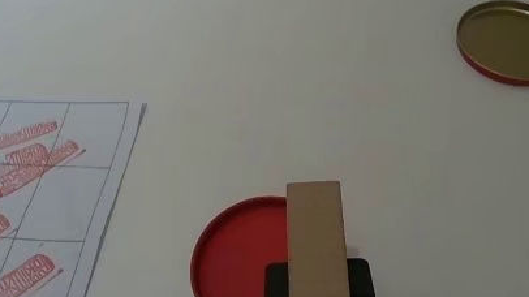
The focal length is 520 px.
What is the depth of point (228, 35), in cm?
30.8
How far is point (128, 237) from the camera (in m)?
0.234
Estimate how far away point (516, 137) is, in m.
0.266
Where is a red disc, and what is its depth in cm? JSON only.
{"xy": [233, 268], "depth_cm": 21.9}
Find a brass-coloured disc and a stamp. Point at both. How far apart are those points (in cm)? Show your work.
Brass-coloured disc: pixel (514, 42), depth ≈ 30.1 cm
Stamp: pixel (317, 254), depth ≈ 16.4 cm
Gap in the image plane ≈ 15.3 cm
Depth gap = 30.1 - 16.4 = 13.7 cm
Total distance = √(gap in the image plane² + depth gap²) = √(15.3² + 13.7²) = 20.5 cm
